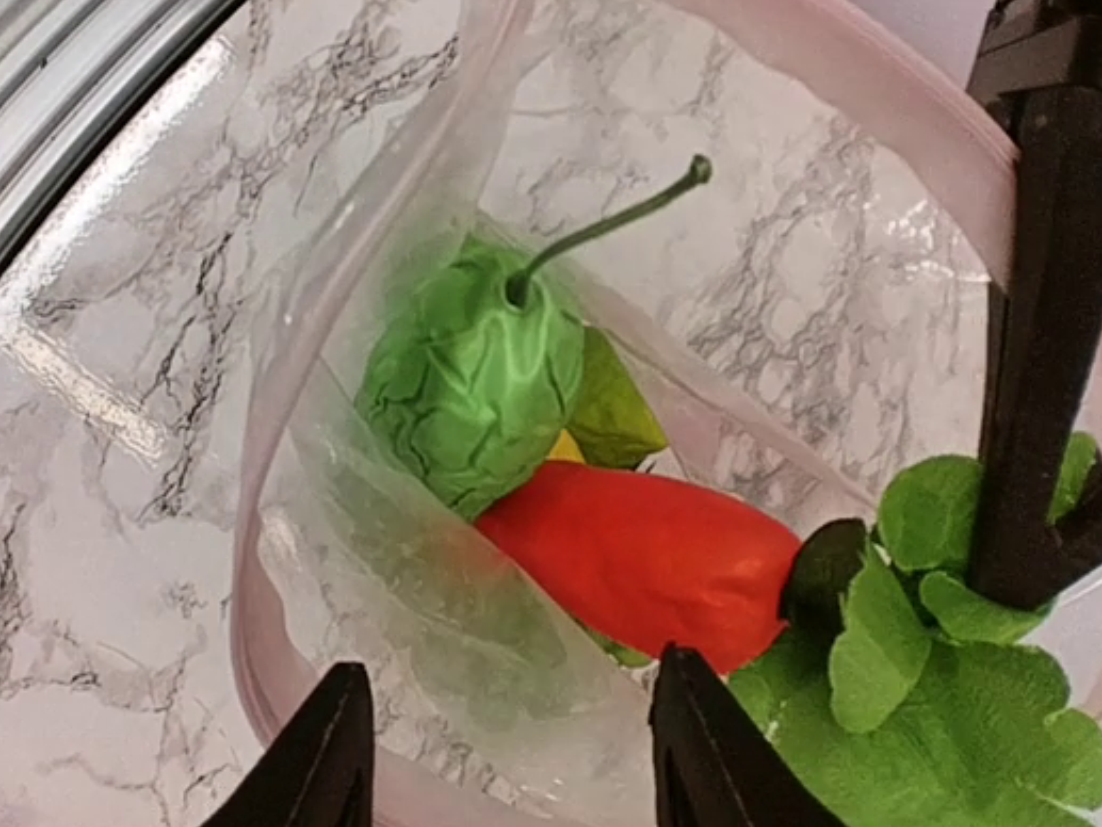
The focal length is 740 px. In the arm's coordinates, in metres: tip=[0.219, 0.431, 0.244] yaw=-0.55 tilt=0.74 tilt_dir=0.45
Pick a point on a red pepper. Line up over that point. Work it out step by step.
Red pepper: pixel (655, 561)
Going straight down, the gripper lands at: (265, 518)
Gap right in the image: about 0.056 m
Gap up in the image: about 0.008 m (measured in the arm's xy plane; from this camera angle, the point appears below the landing spot)
Image right, in the arm's axes = (cos(yaw), sin(yaw)) = (cos(-0.55), sin(-0.55)) = (0.853, -0.523)
Image up, in the arm's axes = (-sin(yaw), cos(yaw)) = (0.523, 0.853)
Move = gap right * image right + gap up * image up = 0.056 * (0.853, -0.523) + 0.008 * (0.523, 0.853) = (0.052, -0.022) m
New position = tip + move = (0.219, 0.431) + (0.052, -0.022) = (0.271, 0.409) m
Length of the move = sqrt(0.052^2 + (-0.022)^2) = 0.056 m
Lined up to begin with (within 0.02 m)? 0.056 >= 0.02, so no
